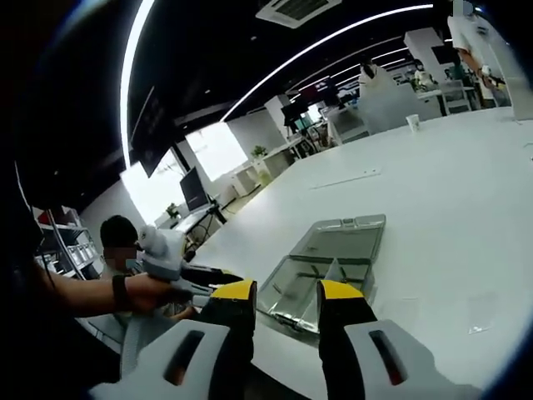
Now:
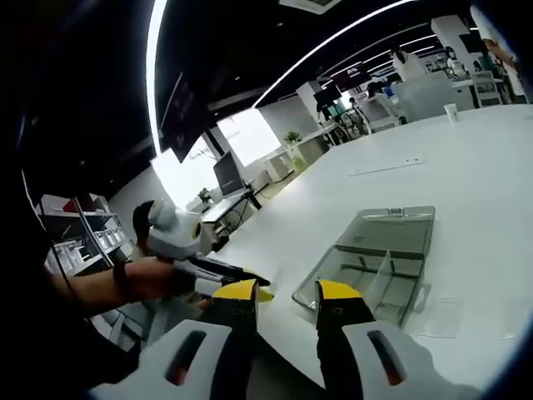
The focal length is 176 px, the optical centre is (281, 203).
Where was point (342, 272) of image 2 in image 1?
[297, 280]
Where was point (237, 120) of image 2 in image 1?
[206, 134]
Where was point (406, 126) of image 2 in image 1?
[368, 138]
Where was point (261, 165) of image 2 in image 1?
[227, 179]
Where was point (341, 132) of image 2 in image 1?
[307, 146]
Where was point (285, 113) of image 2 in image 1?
[253, 127]
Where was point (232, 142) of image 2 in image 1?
[199, 156]
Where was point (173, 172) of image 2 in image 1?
[142, 187]
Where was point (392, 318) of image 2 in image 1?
hidden
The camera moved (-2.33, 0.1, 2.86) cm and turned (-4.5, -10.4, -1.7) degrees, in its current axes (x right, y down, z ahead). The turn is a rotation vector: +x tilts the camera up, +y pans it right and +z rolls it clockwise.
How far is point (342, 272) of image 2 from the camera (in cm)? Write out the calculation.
In image 1: (297, 280)
Lens distortion: too large to triangulate
Depth by eye ≈ 27.7 cm
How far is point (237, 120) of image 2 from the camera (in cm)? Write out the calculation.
In image 1: (206, 134)
Lens distortion: too large to triangulate
Depth by eye ≈ 495.7 cm
